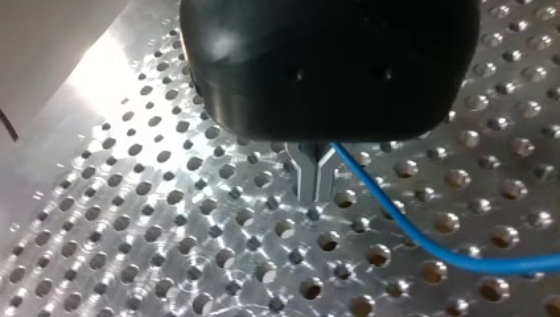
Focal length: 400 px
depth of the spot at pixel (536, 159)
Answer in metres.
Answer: Roughly 0.155 metres
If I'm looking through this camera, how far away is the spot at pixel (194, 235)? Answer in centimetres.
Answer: Roughly 18.1 centimetres
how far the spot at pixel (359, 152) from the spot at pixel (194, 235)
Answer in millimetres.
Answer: Roughly 83 millimetres
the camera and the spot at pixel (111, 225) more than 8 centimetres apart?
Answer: Yes
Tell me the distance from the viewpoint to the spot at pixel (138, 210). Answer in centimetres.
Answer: Roughly 19.7 centimetres
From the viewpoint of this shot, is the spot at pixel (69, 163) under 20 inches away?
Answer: Yes
